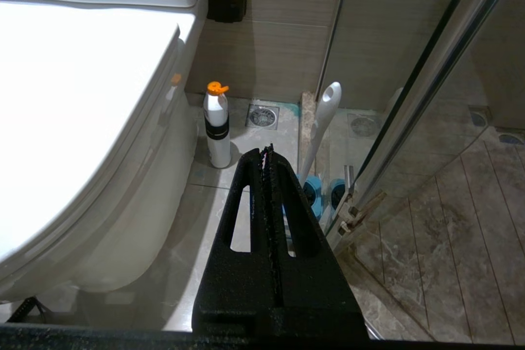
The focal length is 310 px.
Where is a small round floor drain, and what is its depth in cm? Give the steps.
Location: (261, 115)
Endpoints: (249, 117), (275, 117)
Apparent size = 275 - 249 = 26 px
True size: about 8.2 cm
Depth = focal length * true size / apparent size = 310 * 8.2 / 26 = 97.8 cm
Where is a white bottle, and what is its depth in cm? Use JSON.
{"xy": [216, 101], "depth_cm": 68.4}
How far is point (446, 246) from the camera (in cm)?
71.5
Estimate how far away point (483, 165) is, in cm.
84.8
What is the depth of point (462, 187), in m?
0.81
